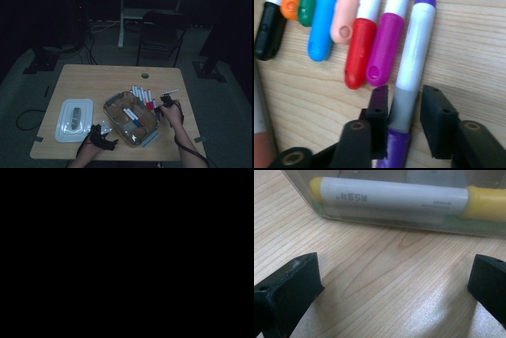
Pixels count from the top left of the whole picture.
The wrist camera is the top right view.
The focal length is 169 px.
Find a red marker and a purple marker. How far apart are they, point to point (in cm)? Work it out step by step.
Red marker: pixel (360, 49), depth ≈ 11.1 cm
Purple marker: pixel (410, 73), depth ≈ 10.4 cm
Gap across the image ≈ 3.6 cm
Depth gap = 11.1 − 10.4 = 0.7 cm
Distance = √(gap across the image² + depth gap²) = √(3.6² + 0.7²) = 3.7 cm
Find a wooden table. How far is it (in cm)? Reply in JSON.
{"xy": [495, 49], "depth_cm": 10.4}
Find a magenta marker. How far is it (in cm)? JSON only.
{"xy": [383, 49], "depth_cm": 10.6}
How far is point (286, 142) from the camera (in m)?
0.138
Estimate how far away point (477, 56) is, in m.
0.106
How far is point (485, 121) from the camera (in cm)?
10.1
